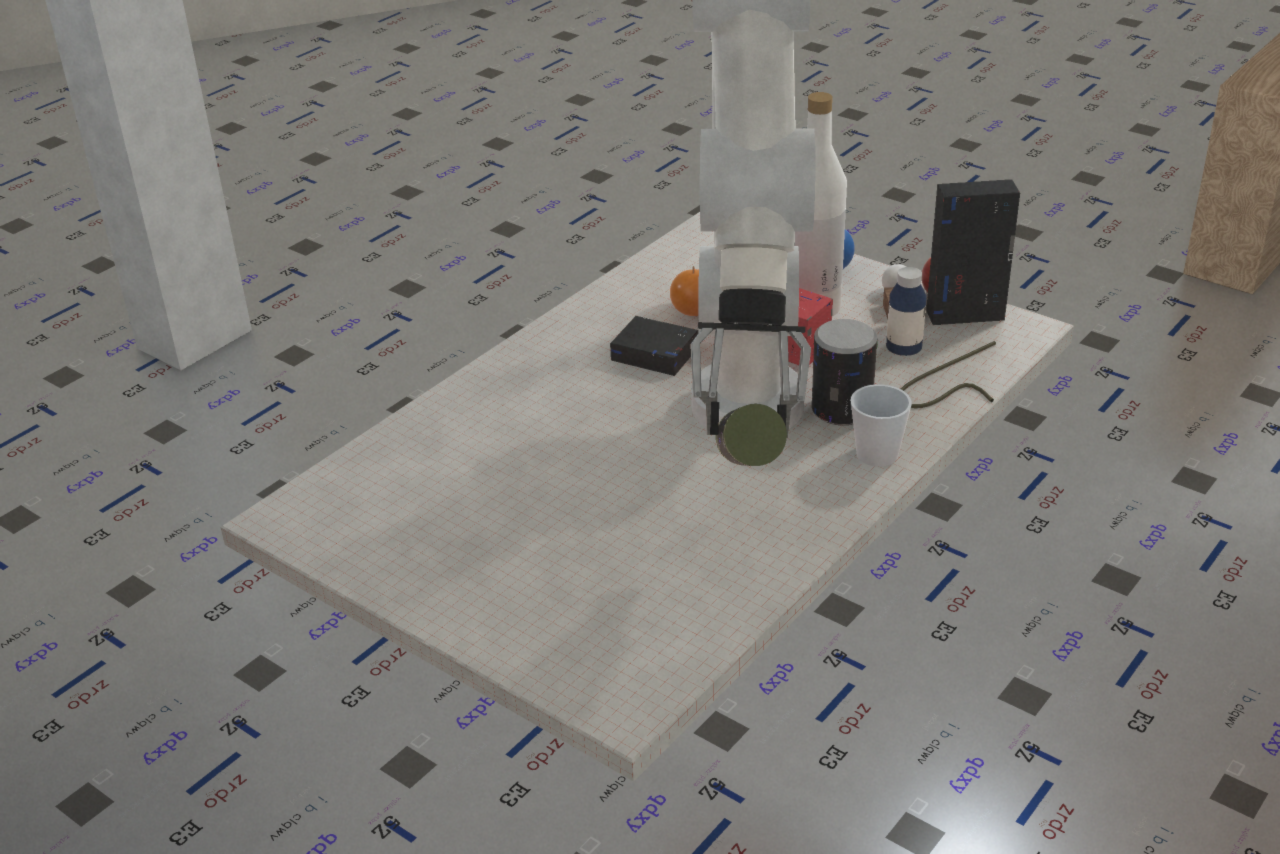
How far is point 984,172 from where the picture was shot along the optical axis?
3996 mm

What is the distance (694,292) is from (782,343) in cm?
49.3

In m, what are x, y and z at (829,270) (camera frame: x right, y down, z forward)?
(0.247, -0.204, 2.026)

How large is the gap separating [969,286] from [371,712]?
1185mm

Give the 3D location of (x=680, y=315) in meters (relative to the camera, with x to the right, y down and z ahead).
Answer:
(0.054, -0.150, 2.087)

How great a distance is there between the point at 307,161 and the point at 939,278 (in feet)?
8.46

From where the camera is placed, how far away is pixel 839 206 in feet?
6.50

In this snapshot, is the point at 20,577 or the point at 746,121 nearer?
the point at 746,121

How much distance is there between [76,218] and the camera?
3.95m

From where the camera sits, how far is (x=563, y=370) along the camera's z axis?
1988mm

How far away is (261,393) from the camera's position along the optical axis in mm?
3275

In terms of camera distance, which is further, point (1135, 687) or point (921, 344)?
point (1135, 687)

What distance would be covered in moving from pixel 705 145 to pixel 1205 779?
138.7cm

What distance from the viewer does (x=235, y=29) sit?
4.94 metres

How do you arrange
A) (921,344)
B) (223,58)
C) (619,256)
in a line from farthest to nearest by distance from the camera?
(223,58) > (619,256) > (921,344)

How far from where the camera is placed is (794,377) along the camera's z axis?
1895 mm

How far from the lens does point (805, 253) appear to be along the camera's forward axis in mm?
2011
